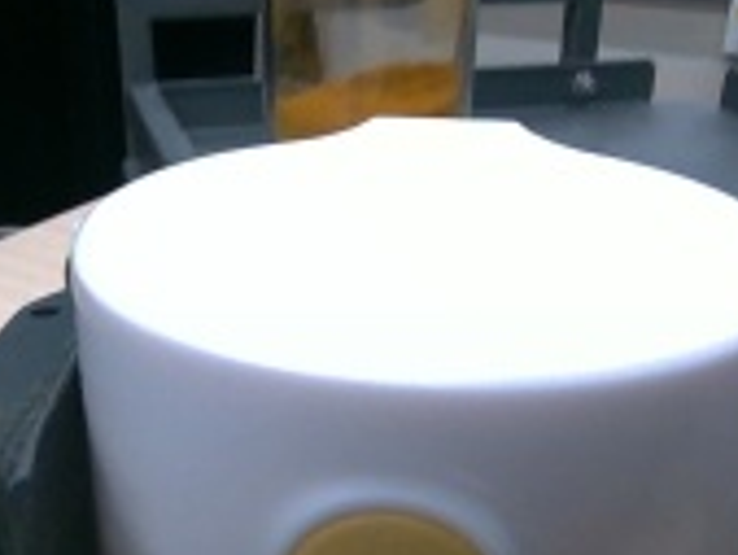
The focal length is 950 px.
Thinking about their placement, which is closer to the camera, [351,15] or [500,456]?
[500,456]

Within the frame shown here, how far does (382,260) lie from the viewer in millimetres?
74

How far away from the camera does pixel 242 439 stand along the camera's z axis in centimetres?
6.4

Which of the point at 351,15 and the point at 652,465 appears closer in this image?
the point at 652,465

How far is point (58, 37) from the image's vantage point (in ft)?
5.41

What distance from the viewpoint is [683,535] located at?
0.227ft

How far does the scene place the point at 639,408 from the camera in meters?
0.06

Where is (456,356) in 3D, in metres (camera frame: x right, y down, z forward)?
(0.006, 0.005, 0.061)

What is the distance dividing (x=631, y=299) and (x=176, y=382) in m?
0.03

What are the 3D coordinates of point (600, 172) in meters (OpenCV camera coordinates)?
(0.022, -0.010, 0.092)

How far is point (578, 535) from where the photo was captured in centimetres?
6.4

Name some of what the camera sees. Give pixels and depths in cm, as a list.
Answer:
- white bottle [438, 487]: 6.1 cm

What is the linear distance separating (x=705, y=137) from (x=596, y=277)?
35.2 cm

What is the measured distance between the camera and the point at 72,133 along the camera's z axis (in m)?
1.71

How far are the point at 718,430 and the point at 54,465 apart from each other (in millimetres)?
51

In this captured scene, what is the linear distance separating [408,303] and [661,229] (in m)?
0.03

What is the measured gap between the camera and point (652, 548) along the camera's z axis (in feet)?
0.22

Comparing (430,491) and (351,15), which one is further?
(351,15)
